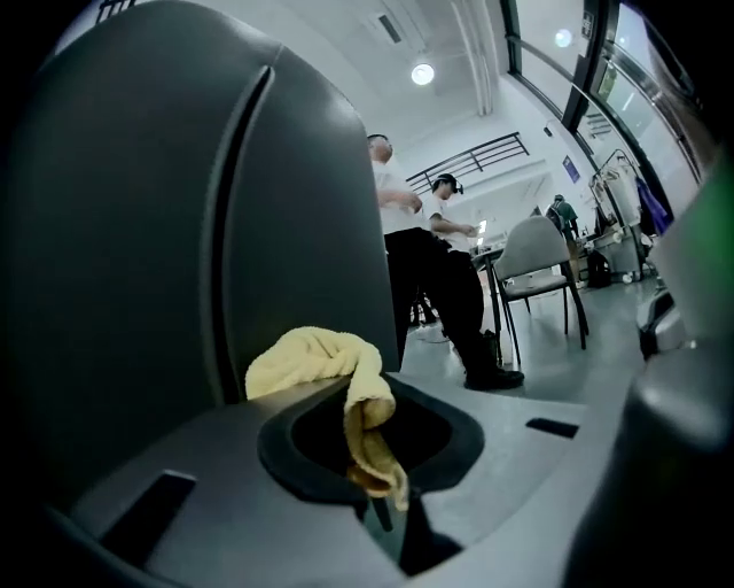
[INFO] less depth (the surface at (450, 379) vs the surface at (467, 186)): surface at (450, 379)
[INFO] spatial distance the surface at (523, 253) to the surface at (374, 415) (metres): 1.062
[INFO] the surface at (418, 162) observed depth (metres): 4.159
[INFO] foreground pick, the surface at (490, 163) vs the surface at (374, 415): surface at (374, 415)
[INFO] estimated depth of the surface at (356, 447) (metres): 0.089
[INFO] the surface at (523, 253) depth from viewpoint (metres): 0.710
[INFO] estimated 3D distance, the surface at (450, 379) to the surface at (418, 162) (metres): 5.364
